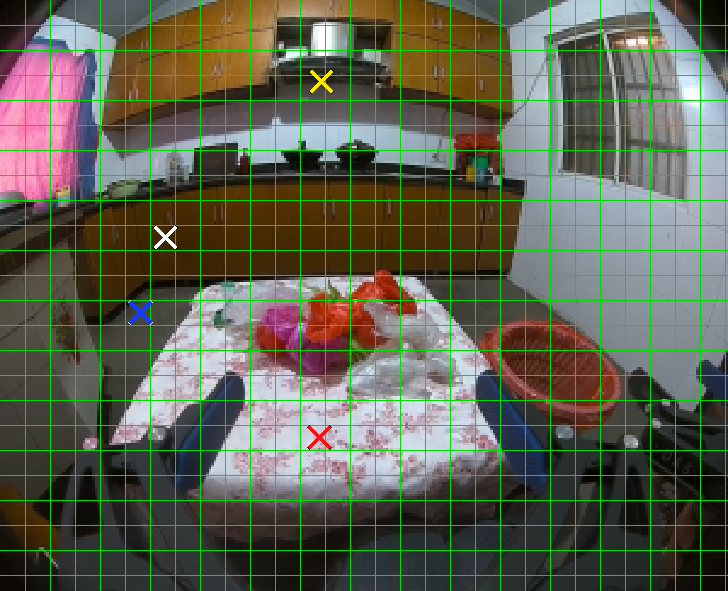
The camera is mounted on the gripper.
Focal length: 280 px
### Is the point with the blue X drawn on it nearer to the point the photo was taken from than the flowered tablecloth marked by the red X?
No

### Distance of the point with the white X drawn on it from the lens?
5.4 feet

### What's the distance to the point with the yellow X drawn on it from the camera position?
5.8 feet

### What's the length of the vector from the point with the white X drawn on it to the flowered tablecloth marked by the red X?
6.7 feet

